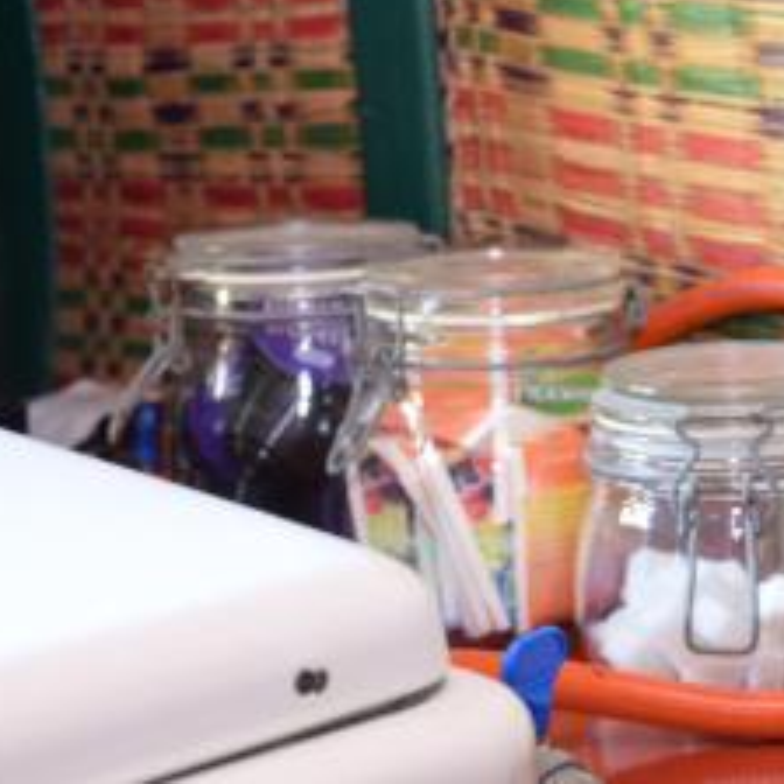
What's the 3D distance the jar with colorful contents located at column 484, row 421 to the jar with white cotton balls located at column 740, row 519 in cm? -> 13 centimetres
Please estimate the real-world length of the jar with colorful contents located at column 484, row 421, taking its longest visible dimension. Measure in cm. -> 14 centimetres
